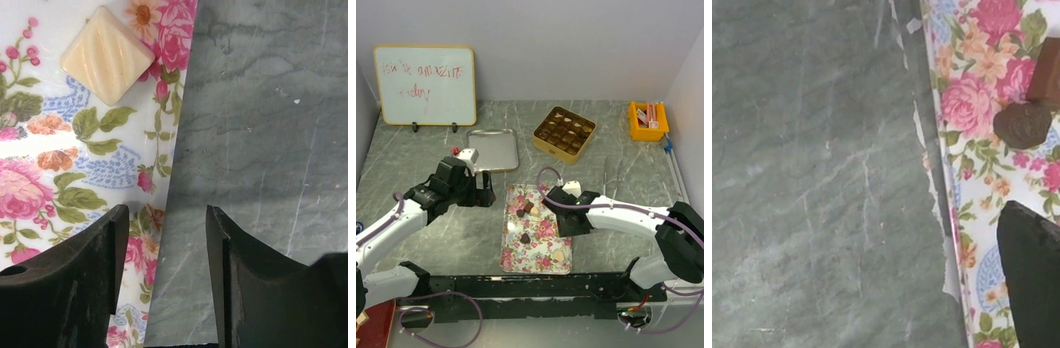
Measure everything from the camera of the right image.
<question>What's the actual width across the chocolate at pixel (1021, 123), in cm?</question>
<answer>2.9 centimeters</answer>
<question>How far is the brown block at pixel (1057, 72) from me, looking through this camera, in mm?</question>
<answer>256 millimeters</answer>
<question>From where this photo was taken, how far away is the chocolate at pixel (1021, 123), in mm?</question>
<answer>252 millimeters</answer>
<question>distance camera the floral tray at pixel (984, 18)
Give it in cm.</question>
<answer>25.6 centimeters</answer>
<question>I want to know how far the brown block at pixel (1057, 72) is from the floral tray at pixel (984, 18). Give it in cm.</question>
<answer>4.6 centimeters</answer>
